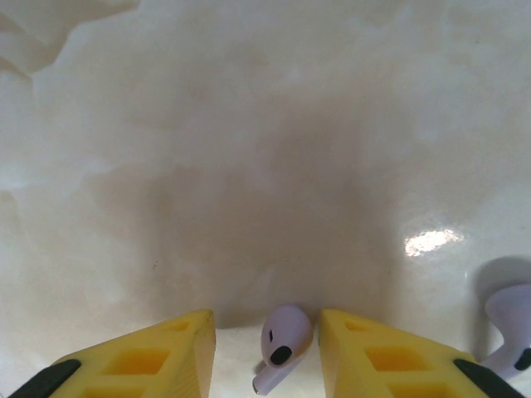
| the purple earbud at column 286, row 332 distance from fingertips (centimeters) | 1 |
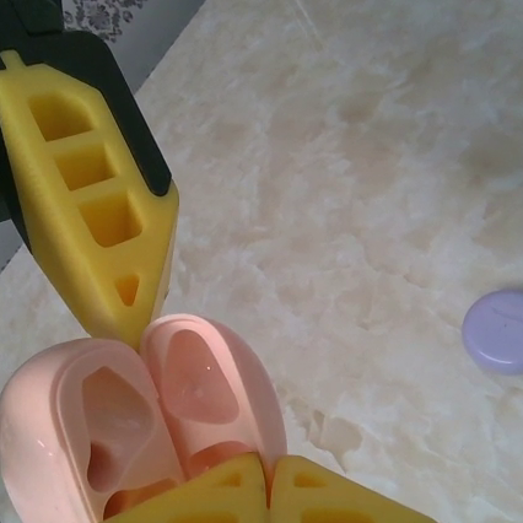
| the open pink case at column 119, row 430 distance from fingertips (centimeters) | 3 |
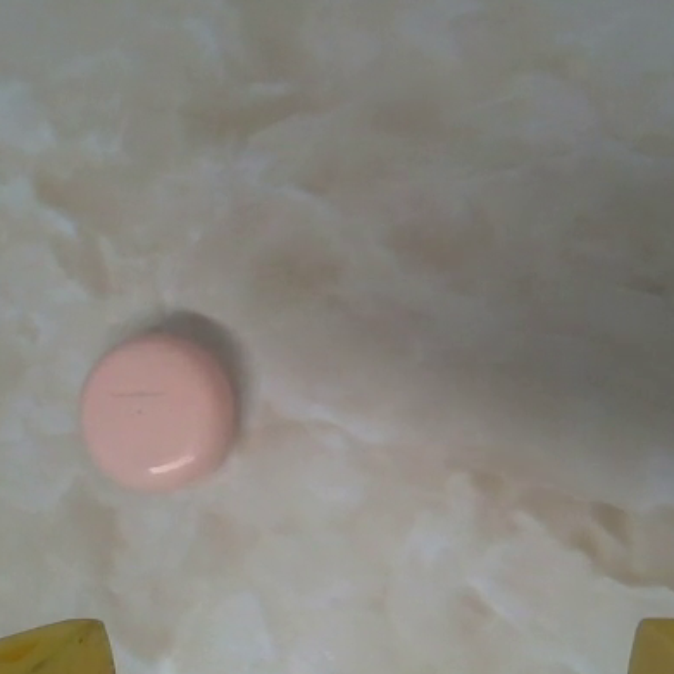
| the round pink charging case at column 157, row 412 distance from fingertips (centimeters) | 13 |
